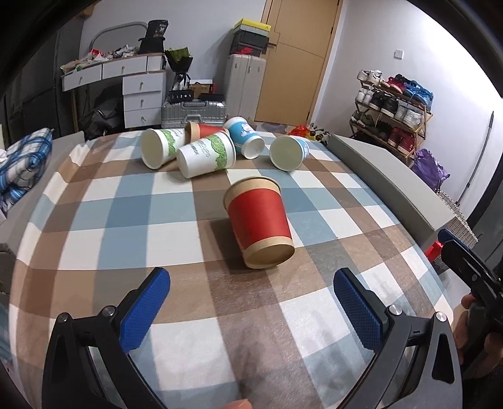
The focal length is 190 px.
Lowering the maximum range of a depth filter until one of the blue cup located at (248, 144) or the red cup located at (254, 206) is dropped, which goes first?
the blue cup
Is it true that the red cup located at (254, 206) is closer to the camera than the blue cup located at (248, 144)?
yes
